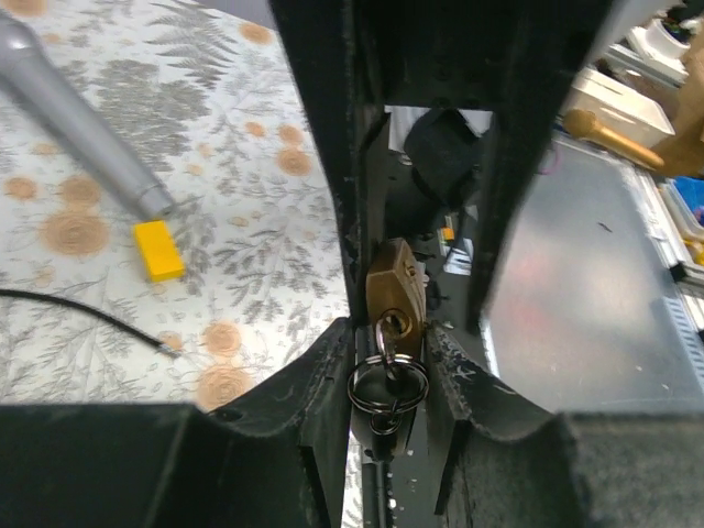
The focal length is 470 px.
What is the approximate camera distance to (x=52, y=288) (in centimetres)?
36.3

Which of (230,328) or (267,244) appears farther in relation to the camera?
(267,244)

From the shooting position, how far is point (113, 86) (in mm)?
487

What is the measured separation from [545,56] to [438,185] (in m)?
0.334

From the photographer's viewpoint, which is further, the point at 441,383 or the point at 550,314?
the point at 550,314

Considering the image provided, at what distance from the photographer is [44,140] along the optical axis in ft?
1.401

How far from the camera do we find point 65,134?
1.378 feet

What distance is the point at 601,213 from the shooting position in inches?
27.93

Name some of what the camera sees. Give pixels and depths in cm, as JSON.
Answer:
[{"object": "small square brass-coloured padlock", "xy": [396, 284], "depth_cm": 12.4}]

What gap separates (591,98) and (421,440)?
27.34 inches

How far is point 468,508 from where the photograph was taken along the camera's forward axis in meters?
0.062

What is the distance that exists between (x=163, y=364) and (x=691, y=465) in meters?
0.374

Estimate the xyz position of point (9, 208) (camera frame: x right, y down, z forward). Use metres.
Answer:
(-0.261, -0.042, 0.384)

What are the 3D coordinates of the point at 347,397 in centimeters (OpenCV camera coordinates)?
(-0.1, 3.3, 11.7)

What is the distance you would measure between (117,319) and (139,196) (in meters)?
0.107

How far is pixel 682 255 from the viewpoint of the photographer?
739mm

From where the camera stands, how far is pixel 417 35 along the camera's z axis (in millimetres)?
129

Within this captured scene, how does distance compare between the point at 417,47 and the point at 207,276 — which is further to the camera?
the point at 207,276
